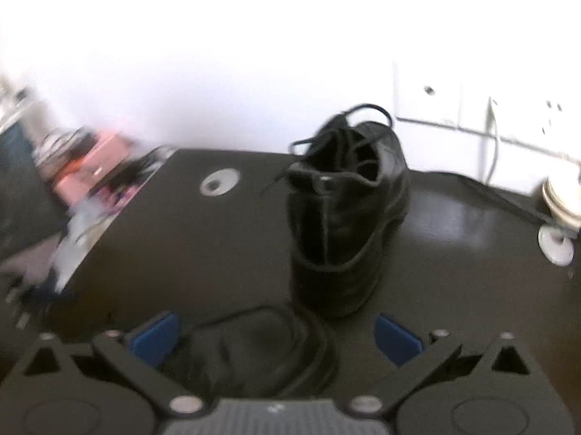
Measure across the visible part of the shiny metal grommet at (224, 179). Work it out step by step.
Physical span ≈ 6.5 cm
Endpoints: (200, 192), (239, 172)
Apparent span = √((239 − 200)² + (192 − 172)²) = 44 px
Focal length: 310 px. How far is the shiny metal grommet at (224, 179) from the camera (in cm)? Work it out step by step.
Depth = focal length × physical span / apparent span = 310 × 6.5 / 44 = 45.8 cm
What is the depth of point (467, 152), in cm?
33.3
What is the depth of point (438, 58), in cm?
26.7
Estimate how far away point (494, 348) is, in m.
0.068
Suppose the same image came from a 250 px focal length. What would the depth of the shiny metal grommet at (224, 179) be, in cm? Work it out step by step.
Depth = focal length × physical span / apparent span = 250 × 6.5 / 44 = 36.9 cm
